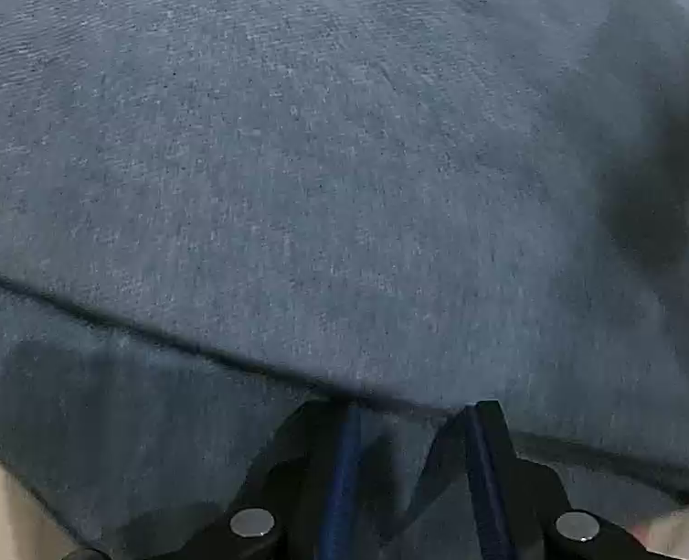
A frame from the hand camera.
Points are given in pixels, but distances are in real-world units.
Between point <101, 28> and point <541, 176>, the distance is 110mm.
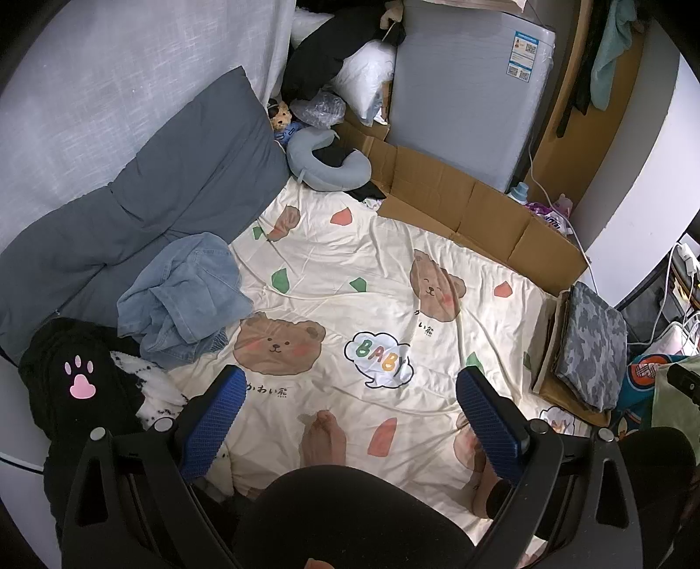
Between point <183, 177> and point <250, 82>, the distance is 385mm.
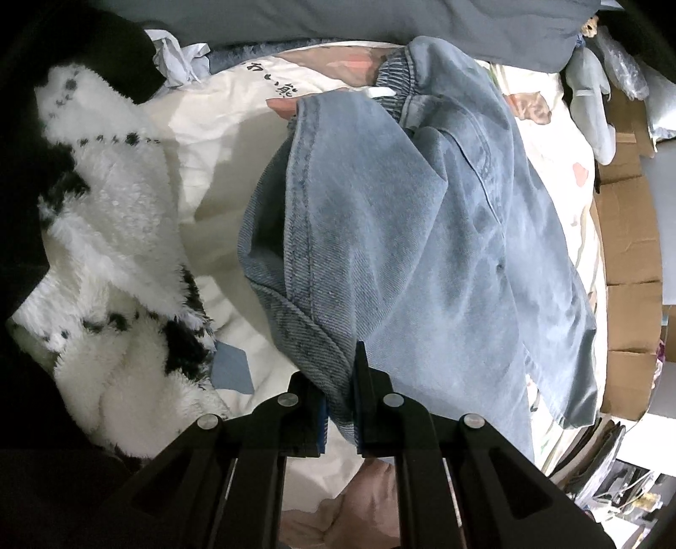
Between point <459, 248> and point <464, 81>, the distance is 193mm.
